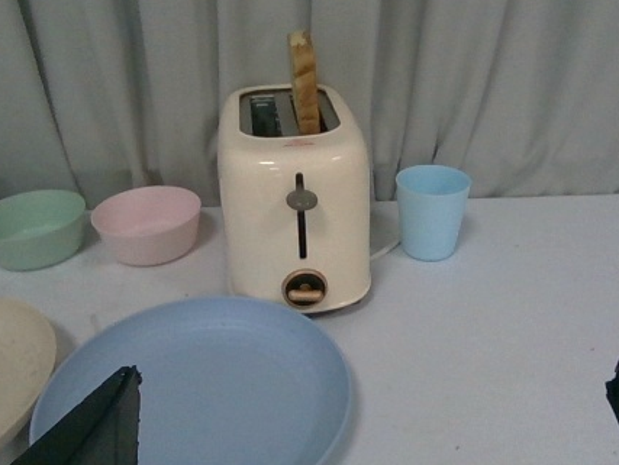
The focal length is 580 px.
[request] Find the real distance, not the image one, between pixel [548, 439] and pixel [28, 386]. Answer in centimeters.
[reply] 39.5
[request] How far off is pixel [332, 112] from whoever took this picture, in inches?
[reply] 21.4
